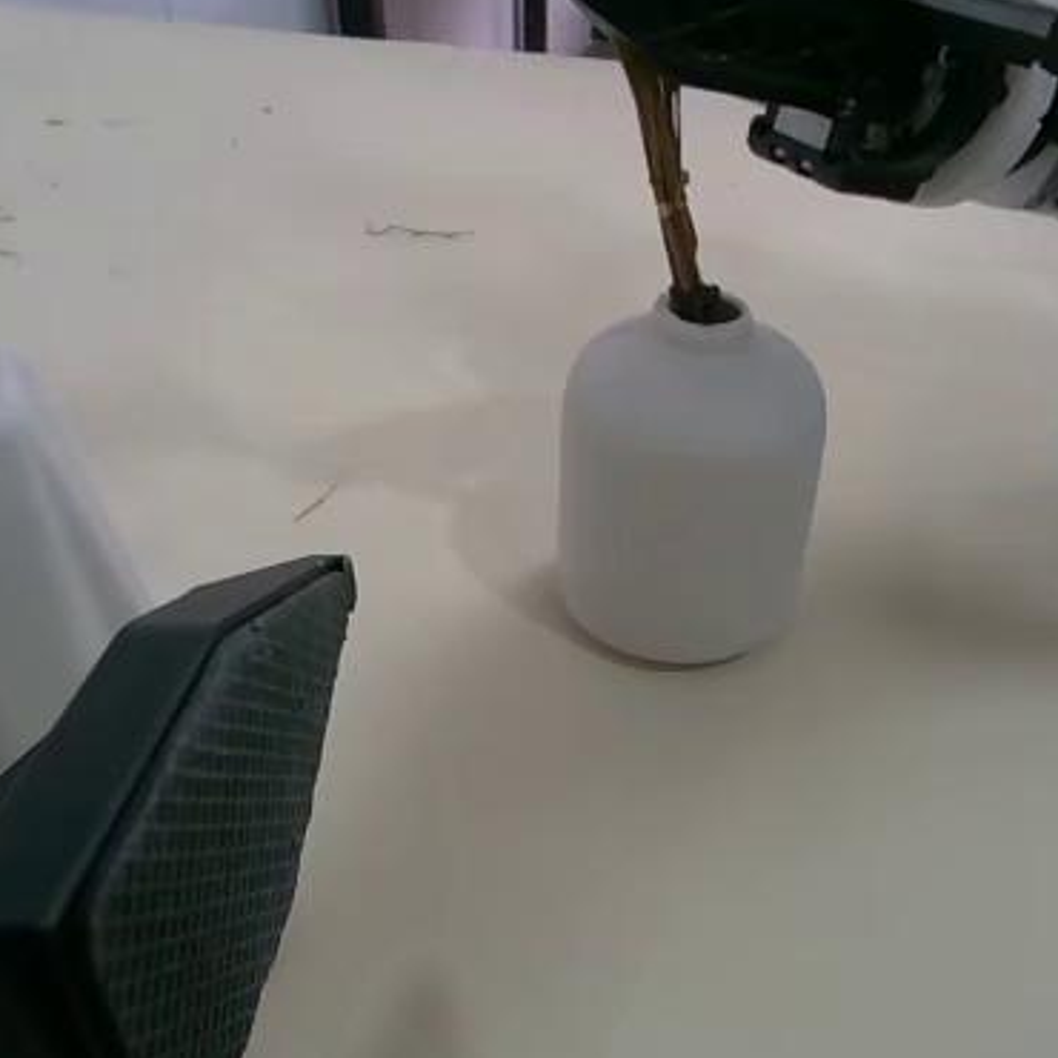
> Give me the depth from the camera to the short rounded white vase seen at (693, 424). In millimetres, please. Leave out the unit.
275
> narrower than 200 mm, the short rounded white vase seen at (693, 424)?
yes
